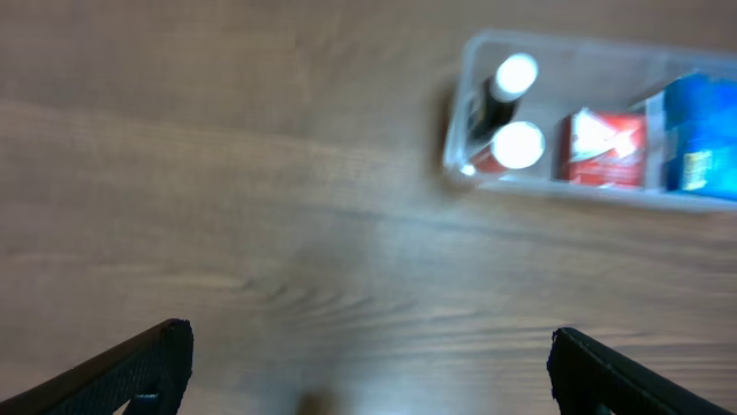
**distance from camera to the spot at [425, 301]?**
About 404 millimeters.

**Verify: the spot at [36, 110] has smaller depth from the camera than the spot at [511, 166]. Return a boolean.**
False

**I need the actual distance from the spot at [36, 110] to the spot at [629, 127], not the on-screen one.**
About 656 millimeters.

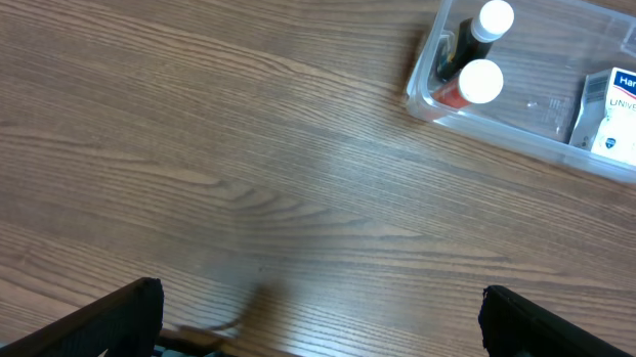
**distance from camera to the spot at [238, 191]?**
About 401 millimeters.

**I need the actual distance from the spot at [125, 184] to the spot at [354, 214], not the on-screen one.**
About 279 millimeters.

